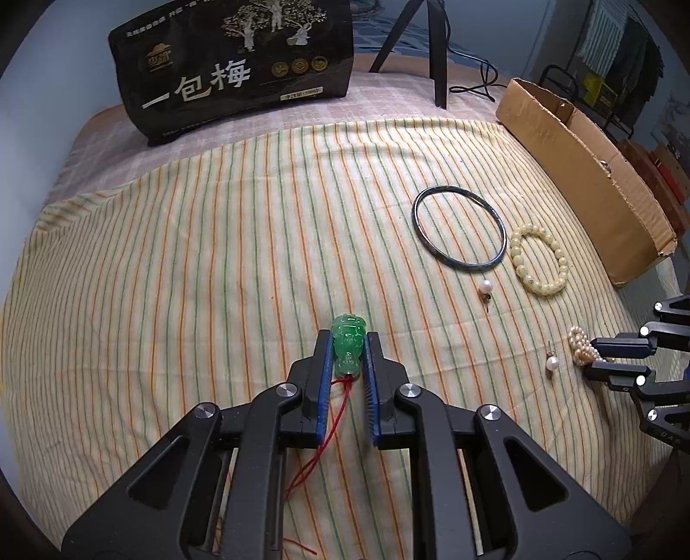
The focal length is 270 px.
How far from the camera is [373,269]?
0.15 m

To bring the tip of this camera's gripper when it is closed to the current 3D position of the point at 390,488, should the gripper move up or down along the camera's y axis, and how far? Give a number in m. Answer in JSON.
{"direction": "down", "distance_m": 0.066}

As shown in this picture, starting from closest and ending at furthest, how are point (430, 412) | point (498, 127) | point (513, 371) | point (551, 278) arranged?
point (430, 412) < point (513, 371) < point (551, 278) < point (498, 127)

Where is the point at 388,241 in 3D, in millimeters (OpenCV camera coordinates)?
(25, -18, 155)

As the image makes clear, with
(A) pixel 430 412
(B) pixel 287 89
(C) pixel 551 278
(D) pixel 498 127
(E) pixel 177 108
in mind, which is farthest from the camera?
(D) pixel 498 127

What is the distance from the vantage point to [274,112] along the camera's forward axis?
0.23 meters

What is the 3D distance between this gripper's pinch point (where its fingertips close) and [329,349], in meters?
0.03

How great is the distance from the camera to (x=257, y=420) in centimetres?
6.4

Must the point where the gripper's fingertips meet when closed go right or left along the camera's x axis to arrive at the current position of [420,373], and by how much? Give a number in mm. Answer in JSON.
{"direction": "right", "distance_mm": 37}

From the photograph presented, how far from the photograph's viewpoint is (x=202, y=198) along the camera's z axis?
16.2 centimetres

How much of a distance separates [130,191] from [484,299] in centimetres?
27.3

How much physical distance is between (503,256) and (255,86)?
26.4cm

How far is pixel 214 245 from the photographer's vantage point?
0.477 feet

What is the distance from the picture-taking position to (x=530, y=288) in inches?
5.68

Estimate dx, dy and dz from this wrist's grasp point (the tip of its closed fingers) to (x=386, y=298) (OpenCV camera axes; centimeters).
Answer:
(2.2, -2.1, 0.7)

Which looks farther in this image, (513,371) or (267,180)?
(267,180)

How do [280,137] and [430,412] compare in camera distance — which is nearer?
[430,412]

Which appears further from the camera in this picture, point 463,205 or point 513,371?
point 463,205

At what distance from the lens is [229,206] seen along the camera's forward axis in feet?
0.52

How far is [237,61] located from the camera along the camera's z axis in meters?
0.18

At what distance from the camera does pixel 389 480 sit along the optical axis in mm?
94

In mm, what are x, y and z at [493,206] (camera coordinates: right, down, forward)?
(113, -50, 177)

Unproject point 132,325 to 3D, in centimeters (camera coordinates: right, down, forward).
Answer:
(-12.4, 3.1, 11.5)

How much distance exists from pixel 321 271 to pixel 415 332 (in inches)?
2.34

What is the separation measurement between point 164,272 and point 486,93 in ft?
1.57

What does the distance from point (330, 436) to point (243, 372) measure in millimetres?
51

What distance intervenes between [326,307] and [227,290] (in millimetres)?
55
